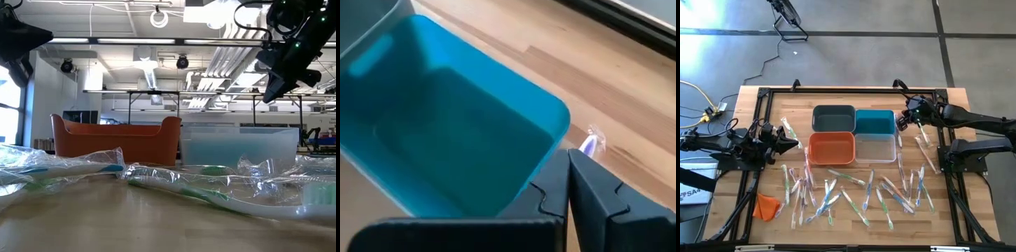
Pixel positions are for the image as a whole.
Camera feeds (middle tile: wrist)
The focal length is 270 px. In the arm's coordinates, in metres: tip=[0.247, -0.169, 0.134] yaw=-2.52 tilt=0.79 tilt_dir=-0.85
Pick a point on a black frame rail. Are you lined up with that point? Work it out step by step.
Black frame rail: at (623, 12)
Where the gripper would land if it went straight down: (573, 201)
Error right in the image: about 0.066 m
Error up in the image: about 0.205 m
Image right, in the arm's axes = (cos(yaw), sin(yaw)) = (cos(-2.52), sin(-2.52)) = (-0.813, -0.582)
Image up, in the arm's axes = (-sin(yaw), cos(yaw)) = (0.582, -0.813)
Move = error right * image right + error up * image up = 0.066 * (-0.813, -0.582) + 0.205 * (0.582, -0.813) = (0.066, -0.205) m
Goal = tip + move = (0.247, -0.169) + (0.066, -0.205) = (0.313, -0.374) m
Length of the move = sqrt(0.066^2 + (-0.205)^2) = 0.215 m
Lined up (within 0.02 m)? 0.215 >= 0.02, so no
